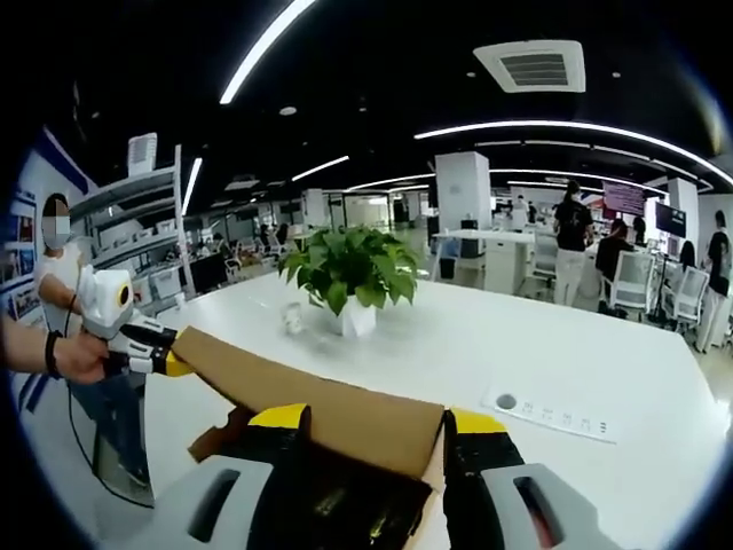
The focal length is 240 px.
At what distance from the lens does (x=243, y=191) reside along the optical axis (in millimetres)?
5303

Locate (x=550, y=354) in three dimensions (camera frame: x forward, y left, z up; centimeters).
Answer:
(47.9, -43.3, -14.8)

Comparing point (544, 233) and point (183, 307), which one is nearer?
point (183, 307)

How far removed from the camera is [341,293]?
0.539 m

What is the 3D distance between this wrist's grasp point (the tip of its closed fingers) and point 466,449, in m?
0.065

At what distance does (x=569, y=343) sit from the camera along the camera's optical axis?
503mm

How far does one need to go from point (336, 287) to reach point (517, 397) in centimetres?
44.8

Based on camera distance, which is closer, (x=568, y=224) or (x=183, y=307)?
(x=183, y=307)

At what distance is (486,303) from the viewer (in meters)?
0.827

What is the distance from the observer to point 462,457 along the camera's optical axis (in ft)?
0.202

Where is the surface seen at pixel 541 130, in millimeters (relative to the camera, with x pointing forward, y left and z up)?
(2951, -3086, 3099)

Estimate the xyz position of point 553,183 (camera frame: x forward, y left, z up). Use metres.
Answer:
(4.770, -4.818, 3.031)

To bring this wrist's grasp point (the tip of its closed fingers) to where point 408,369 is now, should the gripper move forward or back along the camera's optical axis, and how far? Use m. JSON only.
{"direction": "forward", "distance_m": 0.390}

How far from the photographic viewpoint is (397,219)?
590.1cm

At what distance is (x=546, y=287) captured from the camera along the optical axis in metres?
2.580

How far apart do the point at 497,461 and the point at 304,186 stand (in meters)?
6.912

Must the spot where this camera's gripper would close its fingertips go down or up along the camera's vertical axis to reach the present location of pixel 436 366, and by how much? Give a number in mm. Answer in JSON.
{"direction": "down", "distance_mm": 103}

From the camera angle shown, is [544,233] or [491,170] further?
[491,170]

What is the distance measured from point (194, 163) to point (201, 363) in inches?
178.51

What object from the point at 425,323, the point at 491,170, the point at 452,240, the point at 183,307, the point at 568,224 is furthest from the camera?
the point at 491,170

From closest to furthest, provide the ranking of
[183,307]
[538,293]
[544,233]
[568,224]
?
[183,307], [568,224], [544,233], [538,293]

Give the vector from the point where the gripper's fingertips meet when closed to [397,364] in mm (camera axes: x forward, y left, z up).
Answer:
(410, -38, -104)

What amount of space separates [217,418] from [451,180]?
5.871 meters

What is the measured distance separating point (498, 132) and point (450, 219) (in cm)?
238.1

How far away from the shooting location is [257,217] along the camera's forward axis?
18.825 ft

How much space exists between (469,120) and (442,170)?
2072mm

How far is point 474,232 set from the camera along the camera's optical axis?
3419 mm
